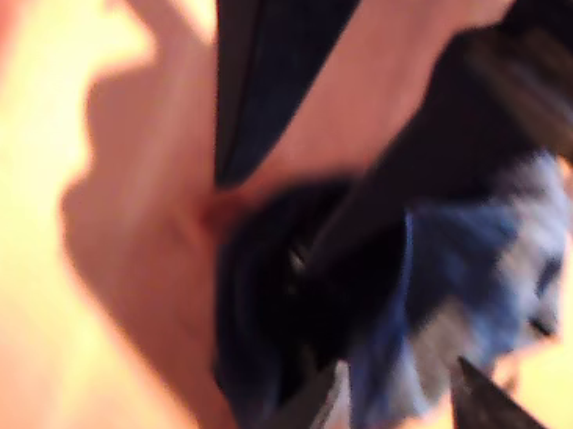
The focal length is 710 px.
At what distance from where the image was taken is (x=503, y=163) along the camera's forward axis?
0.380ft

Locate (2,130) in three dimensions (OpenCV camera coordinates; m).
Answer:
(-0.085, -0.025, 0.231)

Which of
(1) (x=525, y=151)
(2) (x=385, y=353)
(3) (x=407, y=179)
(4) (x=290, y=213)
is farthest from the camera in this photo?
(4) (x=290, y=213)

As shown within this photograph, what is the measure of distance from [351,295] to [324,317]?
1.1 cm

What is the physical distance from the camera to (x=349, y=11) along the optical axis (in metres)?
0.167

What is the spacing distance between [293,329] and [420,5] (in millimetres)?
130

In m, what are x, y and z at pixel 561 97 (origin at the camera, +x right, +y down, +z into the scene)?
(0.041, -0.018, 0.102)

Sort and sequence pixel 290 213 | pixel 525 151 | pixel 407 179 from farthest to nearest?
pixel 290 213 > pixel 407 179 > pixel 525 151

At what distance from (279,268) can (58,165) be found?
76 mm

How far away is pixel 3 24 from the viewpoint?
0.781 ft

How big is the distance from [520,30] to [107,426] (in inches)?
6.46

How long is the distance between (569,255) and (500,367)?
4.9 centimetres

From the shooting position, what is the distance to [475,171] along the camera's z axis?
0.124m

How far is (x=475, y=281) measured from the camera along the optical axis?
0.646 ft

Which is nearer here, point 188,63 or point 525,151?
point 525,151

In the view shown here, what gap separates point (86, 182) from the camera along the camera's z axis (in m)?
0.230

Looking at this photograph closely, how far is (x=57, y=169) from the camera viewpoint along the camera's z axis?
23.0 cm

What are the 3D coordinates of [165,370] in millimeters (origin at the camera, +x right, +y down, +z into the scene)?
(-36, 47, 220)

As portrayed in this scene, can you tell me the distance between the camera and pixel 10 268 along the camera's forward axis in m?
0.222

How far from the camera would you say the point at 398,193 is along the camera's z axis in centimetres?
14.0

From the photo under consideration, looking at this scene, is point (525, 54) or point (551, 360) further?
point (551, 360)

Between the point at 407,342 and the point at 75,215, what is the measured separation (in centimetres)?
10.9

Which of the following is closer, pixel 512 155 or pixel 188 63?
pixel 512 155
